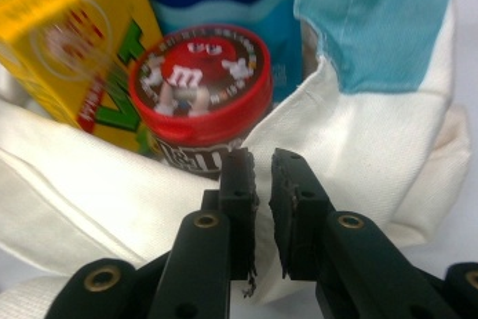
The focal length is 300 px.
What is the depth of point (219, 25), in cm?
14.8
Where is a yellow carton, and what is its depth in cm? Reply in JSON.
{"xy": [68, 40], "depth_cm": 12.4}
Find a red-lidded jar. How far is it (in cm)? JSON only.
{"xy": [201, 75], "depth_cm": 12.9}
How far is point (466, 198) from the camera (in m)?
0.16
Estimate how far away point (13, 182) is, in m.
0.16
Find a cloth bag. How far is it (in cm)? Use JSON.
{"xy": [73, 202], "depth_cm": 14.4}
